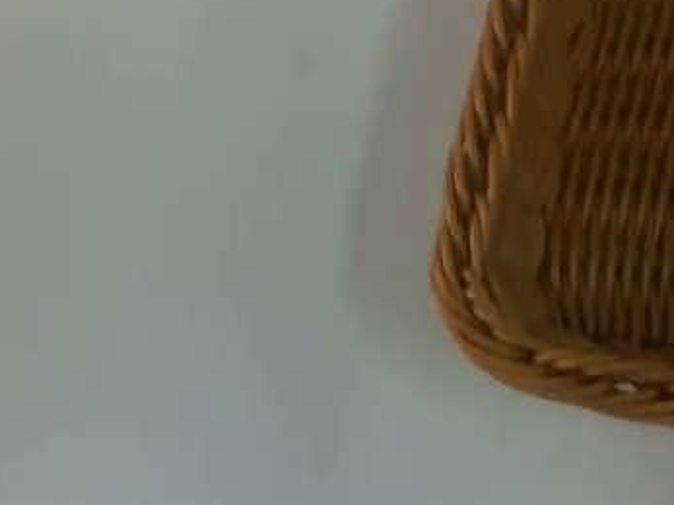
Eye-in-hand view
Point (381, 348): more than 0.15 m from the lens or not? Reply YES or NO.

YES

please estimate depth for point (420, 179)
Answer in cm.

39 cm

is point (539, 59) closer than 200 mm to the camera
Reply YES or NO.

NO

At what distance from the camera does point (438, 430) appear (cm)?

37 cm

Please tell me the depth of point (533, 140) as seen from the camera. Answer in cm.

36 cm

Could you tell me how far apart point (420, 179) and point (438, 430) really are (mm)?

83 mm

